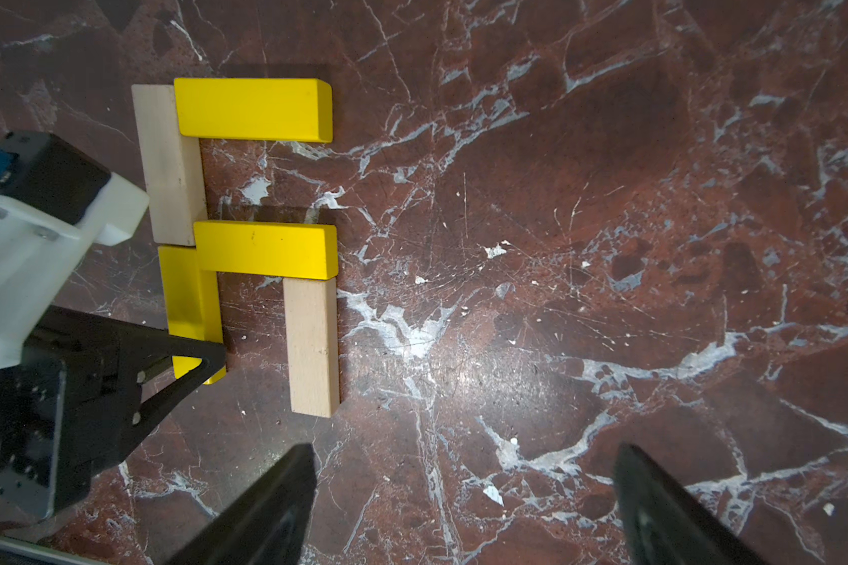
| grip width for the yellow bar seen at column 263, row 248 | 3 centimetres |
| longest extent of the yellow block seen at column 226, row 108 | 9 centimetres |
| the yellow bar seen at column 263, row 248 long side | 9 centimetres |
